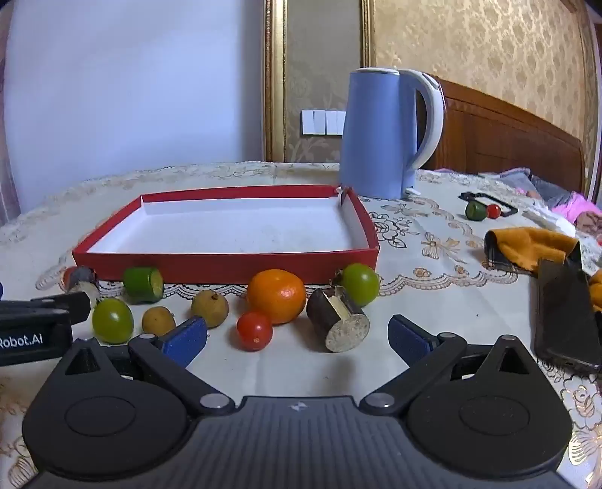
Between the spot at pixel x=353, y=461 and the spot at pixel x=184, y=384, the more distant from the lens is the spot at pixel x=184, y=384.
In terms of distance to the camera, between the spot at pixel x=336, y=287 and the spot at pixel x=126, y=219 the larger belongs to the spot at pixel x=126, y=219.
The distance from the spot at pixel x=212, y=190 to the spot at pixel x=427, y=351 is 373 millimeters.
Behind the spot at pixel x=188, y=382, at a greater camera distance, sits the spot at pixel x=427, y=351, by 28 millimeters.
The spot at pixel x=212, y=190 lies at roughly 397 millimeters from the camera.
